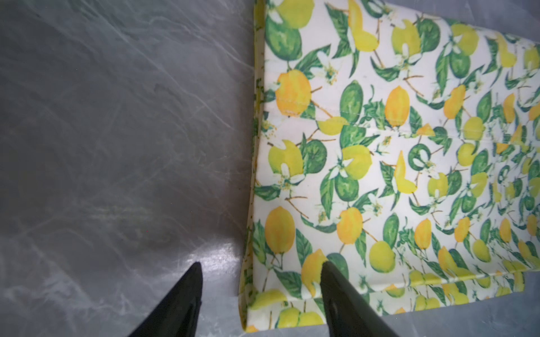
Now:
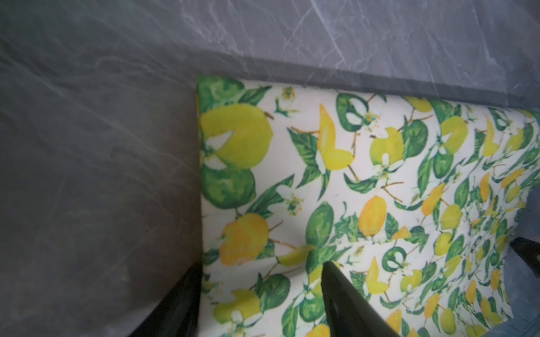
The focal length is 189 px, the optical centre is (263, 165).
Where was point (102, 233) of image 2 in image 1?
[141, 150]
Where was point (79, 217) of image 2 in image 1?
[127, 134]
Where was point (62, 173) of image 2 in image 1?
[119, 98]
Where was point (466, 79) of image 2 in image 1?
hidden
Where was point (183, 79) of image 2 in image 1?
[210, 39]
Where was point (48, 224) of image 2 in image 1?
[105, 134]
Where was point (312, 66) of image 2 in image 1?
hidden
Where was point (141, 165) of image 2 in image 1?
[174, 101]
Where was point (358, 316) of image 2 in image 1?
on the gripper
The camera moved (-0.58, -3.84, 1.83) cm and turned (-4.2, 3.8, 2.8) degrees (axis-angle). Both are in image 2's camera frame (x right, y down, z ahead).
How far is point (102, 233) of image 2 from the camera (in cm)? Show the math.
Match in image 1: (141, 150)
Lens distortion: small
Corrected for the turn = (141, 150) rotated by (4.2, -3.8, -2.8) degrees = (120, 142)
Parallax in y = 142 - 233 = -91 px
Pixels from centre = 142 - 165 = -23 px
Depth = (focal length * move down - pixels from centre * move ahead) / parallax = (189 * (-3.84) - (-23) * 1.83) / (-91) = (-725.76 - (-42.09)) / (-91) = -683.67 / (-91) = 7.5 cm
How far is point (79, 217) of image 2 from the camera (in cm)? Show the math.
Match in image 1: (127, 134)
Lens distortion: small
Corrected for the turn = (127, 134) rotated by (4.2, -3.8, -2.8) degrees = (103, 125)
Parallax in y = 125 - 217 = -92 px
Pixels from centre = 125 - 165 = -40 px
Depth = (focal length * move down - pixels from centre * move ahead) / parallax = (189 * (-3.84) - (-40) * 1.83) / (-92) = (-725.76 - (-73.2)) / (-92) = -652.56 / (-92) = 7.1 cm
